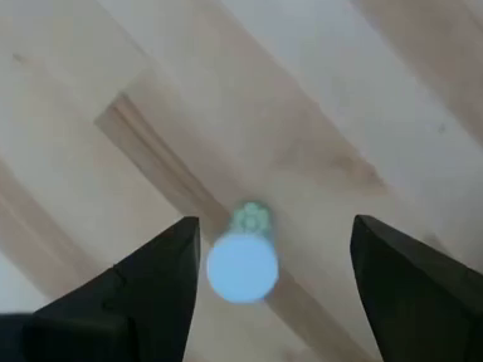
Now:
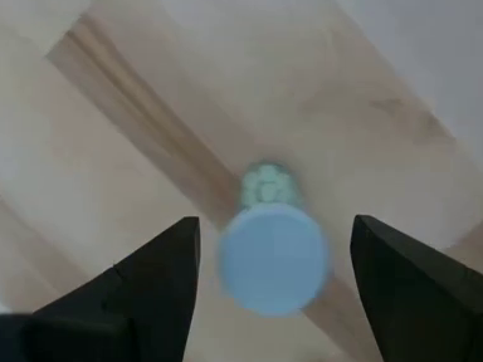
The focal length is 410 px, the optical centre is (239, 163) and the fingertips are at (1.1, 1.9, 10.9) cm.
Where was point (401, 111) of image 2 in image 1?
[349, 166]
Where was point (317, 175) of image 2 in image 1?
[287, 211]
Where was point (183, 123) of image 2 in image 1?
[189, 170]
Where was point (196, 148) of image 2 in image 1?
[198, 189]
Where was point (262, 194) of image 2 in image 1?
[245, 223]
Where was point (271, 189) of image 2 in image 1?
[252, 220]
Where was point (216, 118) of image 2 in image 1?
[214, 168]
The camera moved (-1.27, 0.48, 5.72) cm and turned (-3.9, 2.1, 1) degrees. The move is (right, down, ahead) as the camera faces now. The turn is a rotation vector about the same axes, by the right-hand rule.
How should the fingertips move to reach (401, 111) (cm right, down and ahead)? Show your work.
Match in image 1: (349, 166)
Lens distortion: small
With the camera's turn undone = (349, 166) rotated by (3.9, -2.1, -1) degrees = (333, 136)
Disparity in x = 333 − 401 = -68 px
Pixels from centre = 333 − 239 = 94 px
Depth = (focal length × move right − pixels from centre × move ahead) / disparity = (410 × (-1.27) − 94 × 5.72) / (-68) = (-520.7 − 537.68) / (-68) = -1058.38 / (-68) = 15.6 cm
Right of the camera = (x − centre x) × depth / focal length = (401 − 239) × 15.6 / 410 = 6.2 cm
Down from the camera = (y − centre y) × depth / focal length = (111 − 163) × 15.6 / 410 = -2.0 cm
From the fingertips = (right, down, depth) − fingertips = (6.2, -2.0, 15.6) − (1.1, 1.9, 10.9) = (5.1, -3.9, 4.7) cm
If I closed now, would that point be between the fingertips? no
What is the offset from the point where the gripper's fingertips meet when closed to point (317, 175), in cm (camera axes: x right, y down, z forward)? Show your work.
Match in image 1: (287, 211)
Lens distortion: small
With the camera's turn undone = (287, 211) rotated by (3.9, -2.1, -1) degrees = (272, 182)
Disparity in x = 272 − 317 = -45 px
Pixels from centre = 272 − 239 = 33 px
Depth = (focal length × move right − pixels from centre × move ahead) / disparity = (410 × (-1.27) − 33 × 5.72) / (-45) = (-520.7 − 188.76) / (-45) = -709.46 / (-45) = 15.8 cm
Right of the camera = (x − centre x) × depth / focal length = (317 − 239) × 15.8 / 410 = 3.0 cm
Down from the camera = (y − centre y) × depth / focal length = (175 − 163) × 15.8 / 410 = 0.5 cm
From the fingertips = (right, down, depth) − fingertips = (3.0, 0.5, 15.8) − (1.1, 1.9, 10.9) = (1.9, -1.4, 4.9) cm
If I closed now, would that point be between the fingertips? no
